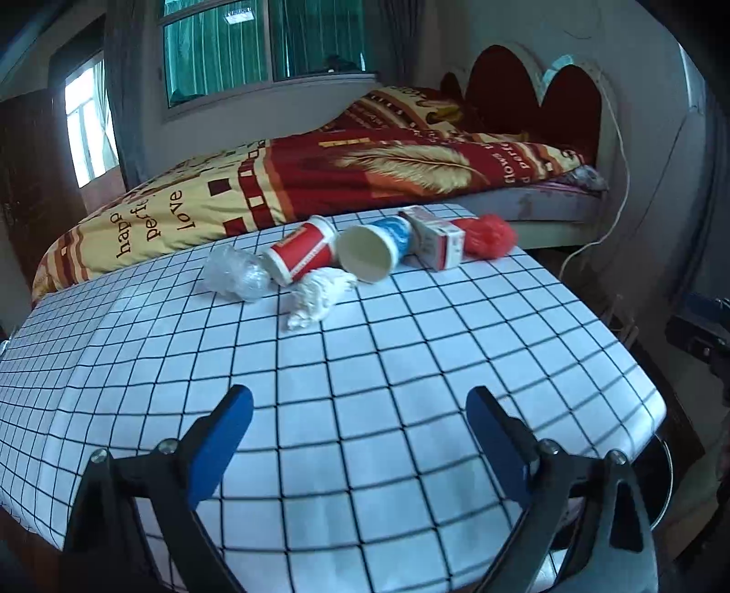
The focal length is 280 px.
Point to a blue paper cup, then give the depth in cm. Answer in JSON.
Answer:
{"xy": [374, 249], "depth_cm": 29.9}

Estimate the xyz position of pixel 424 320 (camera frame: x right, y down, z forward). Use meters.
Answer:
(0.067, 0.010, 0.271)

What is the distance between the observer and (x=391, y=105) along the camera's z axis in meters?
1.180

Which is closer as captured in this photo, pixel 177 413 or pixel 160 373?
pixel 177 413

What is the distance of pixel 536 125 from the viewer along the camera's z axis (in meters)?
0.813

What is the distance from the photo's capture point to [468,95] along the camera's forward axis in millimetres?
1196

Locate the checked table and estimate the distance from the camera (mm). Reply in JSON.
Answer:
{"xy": [365, 411], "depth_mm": 200}

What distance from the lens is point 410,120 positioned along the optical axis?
1.119 metres

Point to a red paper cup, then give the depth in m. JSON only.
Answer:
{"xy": [301, 251], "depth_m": 0.311}

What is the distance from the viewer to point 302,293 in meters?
0.277

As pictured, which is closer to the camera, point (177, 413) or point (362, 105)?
point (177, 413)

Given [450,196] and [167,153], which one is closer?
[450,196]

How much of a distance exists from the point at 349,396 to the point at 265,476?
90 millimetres

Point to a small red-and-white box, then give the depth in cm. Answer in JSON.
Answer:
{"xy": [438, 240], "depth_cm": 30.8}

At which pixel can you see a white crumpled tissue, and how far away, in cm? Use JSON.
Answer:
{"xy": [317, 297], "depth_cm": 27.6}

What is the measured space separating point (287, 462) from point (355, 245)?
0.767 ft

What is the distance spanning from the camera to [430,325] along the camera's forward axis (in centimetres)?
26.5

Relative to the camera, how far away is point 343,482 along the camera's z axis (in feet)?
0.517

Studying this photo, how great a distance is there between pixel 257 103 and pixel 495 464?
210.7 cm

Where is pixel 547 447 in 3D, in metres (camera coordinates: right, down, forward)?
(0.059, 0.042, 0.064)

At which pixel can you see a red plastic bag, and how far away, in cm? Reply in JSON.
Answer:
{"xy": [488, 235], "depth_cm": 32.1}

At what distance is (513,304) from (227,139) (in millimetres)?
2000

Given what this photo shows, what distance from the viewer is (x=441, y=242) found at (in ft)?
1.014
